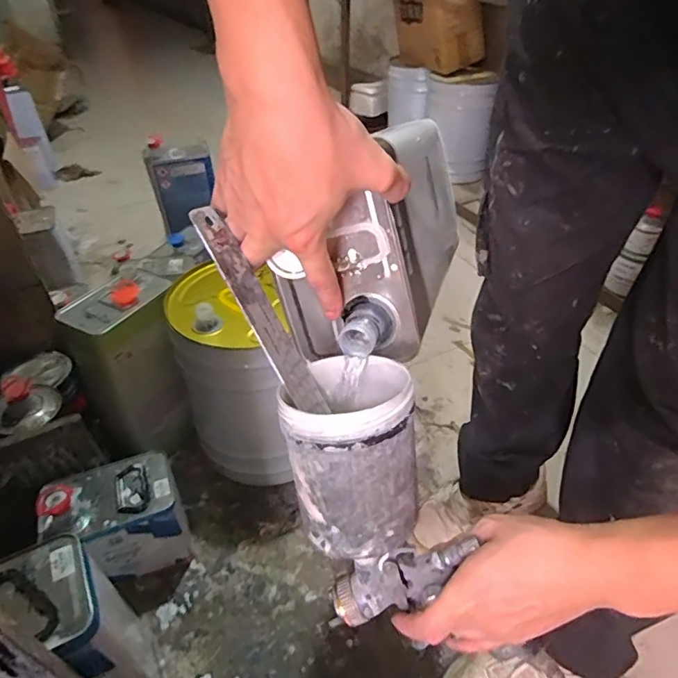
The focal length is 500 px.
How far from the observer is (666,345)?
0.459 meters

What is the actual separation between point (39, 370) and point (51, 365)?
1.8cm

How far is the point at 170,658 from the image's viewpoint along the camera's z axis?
67.0cm

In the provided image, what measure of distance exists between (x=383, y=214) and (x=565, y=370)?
1.371 ft

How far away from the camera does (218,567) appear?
0.768 meters

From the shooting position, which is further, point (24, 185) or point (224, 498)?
point (24, 185)

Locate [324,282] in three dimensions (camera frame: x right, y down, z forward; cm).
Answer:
(-1.0, -4.1, 36.2)

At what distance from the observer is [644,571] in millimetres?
305

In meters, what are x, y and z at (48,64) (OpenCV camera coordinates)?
(-1.046, -0.988, 1.805)

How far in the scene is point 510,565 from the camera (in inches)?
13.61

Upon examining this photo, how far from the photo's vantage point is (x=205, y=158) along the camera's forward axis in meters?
1.205

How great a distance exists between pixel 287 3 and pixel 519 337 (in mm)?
438

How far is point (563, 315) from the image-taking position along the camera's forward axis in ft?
1.727

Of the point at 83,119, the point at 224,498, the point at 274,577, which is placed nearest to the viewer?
the point at 274,577

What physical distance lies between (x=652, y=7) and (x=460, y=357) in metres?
0.784

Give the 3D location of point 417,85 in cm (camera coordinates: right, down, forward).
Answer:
(26.6, -85.8, 169.1)

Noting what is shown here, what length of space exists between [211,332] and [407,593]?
451 mm

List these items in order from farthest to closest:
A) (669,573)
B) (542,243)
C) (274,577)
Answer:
1. (274,577)
2. (542,243)
3. (669,573)

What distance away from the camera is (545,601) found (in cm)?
33.8

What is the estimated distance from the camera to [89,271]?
1.382 meters

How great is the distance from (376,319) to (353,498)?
0.429 ft

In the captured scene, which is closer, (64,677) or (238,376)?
(64,677)

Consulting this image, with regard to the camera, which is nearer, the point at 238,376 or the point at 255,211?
the point at 255,211
